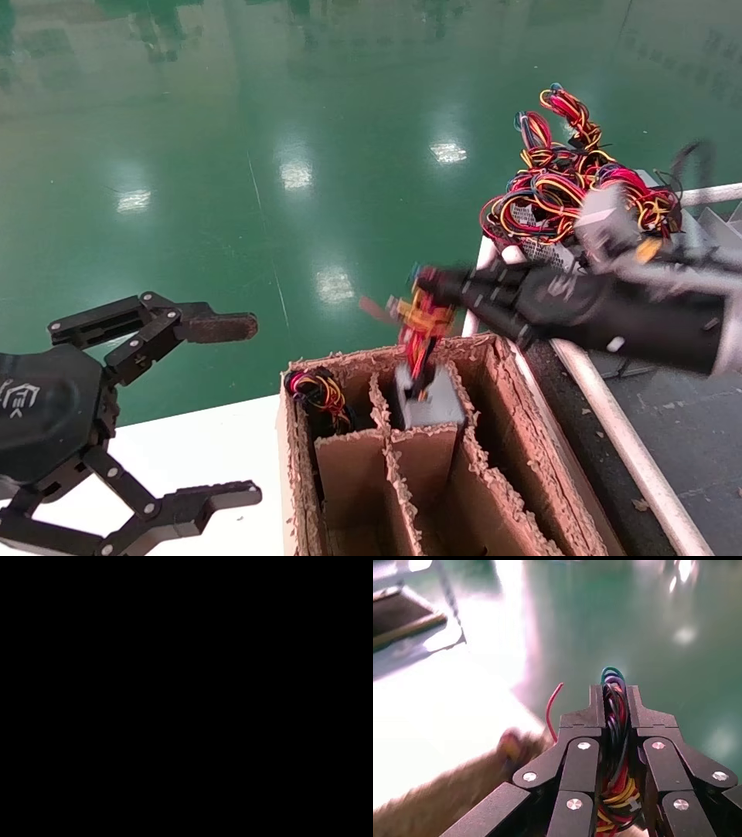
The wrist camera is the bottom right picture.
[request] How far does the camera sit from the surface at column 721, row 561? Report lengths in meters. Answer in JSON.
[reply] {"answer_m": 3.061}
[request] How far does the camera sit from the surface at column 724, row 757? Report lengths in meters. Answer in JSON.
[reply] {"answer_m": 1.514}
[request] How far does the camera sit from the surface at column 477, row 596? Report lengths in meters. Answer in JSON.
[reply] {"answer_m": 3.257}
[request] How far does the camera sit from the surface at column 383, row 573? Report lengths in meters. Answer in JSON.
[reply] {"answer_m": 1.462}
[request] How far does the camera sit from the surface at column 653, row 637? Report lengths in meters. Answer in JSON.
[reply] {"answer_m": 2.314}
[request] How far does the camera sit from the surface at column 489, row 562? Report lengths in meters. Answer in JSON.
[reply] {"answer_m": 3.892}
